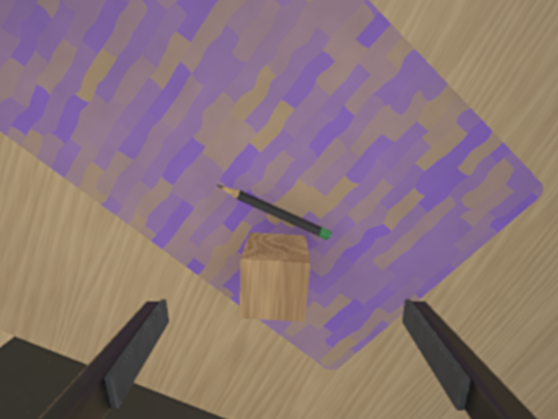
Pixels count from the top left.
gripper to pixel (33, 68): go left or go right?
[A] left [B] right
Answer: A
Along the viewing direction, how far away is pixel (33, 68)?
[A] 138 millimeters [B] 205 millimeters
Answer: B
What advance is still needed to bring the fingertips level with the block at (274, 277)?
[A] 73 millimeters [B] 26 millimeters [C] 36 millimeters [D] 52 millimeters
Answer: A
how far ahead of the gripper tips is the pencil at (278, 212) along its axis
[A] 114 millimeters [B] 189 millimeters [C] 311 millimeters
Answer: A
I'm trying to aim at the pencil at (278, 212) — tell me the sideways and up/down shift.
Answer: Left: 5 millimeters and up: 8 millimeters
With respect to the gripper, is pixel (145, 250) located on the left or on the right?
[A] left [B] right
Answer: A
What's the lateral misalignment of the block at (274, 277) relative to the jaws?
Answer: Left: 7 millimeters
